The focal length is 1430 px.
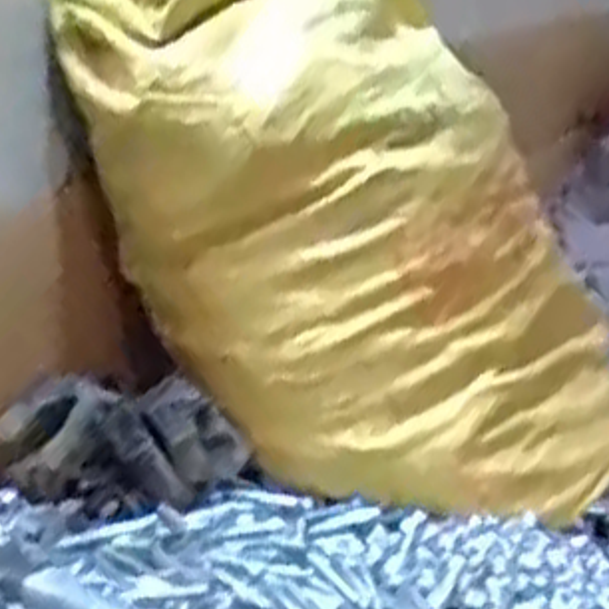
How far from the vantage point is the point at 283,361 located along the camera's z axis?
2.891 feet

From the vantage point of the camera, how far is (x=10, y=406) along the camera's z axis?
849mm

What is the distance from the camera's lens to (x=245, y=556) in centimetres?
81.8

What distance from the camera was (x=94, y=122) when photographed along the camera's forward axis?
2.899 ft

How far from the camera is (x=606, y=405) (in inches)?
37.89

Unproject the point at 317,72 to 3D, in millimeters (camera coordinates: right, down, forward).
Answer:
(8, -137, 857)

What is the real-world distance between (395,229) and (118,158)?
0.173 m

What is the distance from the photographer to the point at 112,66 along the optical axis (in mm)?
858

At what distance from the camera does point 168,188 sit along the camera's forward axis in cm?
86.1

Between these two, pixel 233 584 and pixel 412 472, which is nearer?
pixel 233 584

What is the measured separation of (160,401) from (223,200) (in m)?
0.127

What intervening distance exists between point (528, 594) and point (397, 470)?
0.390 feet

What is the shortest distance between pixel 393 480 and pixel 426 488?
22 mm

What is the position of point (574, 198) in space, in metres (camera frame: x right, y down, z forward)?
(0.418, -0.164, 2.231)

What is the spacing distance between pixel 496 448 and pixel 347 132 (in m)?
0.214

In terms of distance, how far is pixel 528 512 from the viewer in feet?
2.842

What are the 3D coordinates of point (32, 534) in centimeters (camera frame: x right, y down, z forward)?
(-15.3, 12.9, 79.9)

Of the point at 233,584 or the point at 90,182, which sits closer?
the point at 233,584

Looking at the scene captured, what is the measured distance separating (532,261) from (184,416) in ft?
0.814

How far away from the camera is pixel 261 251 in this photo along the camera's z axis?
0.866m
